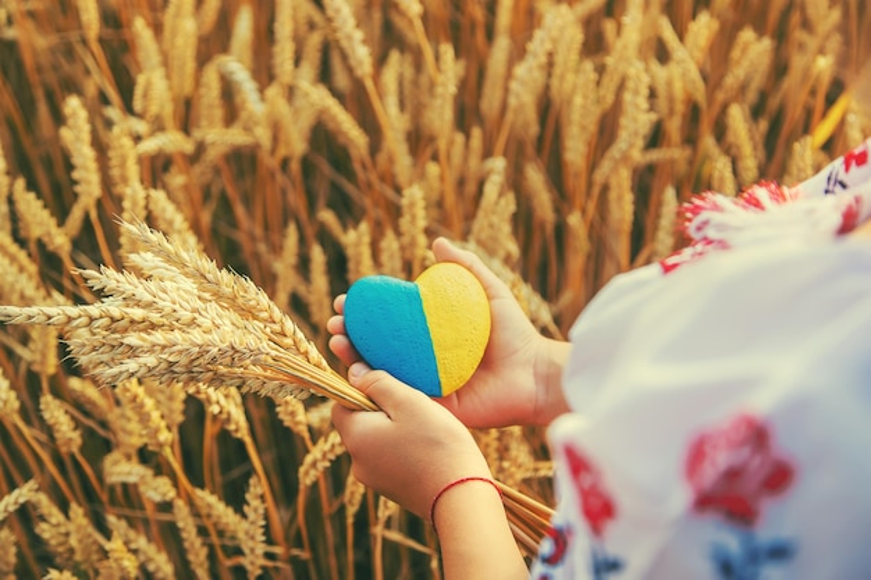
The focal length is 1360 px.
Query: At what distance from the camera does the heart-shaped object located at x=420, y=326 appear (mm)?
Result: 854
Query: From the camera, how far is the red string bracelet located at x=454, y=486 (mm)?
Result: 749
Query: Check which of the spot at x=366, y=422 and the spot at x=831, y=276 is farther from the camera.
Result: spot at x=366, y=422
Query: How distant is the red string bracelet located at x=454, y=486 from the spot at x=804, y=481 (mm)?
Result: 235
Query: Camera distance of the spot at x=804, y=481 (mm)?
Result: 565
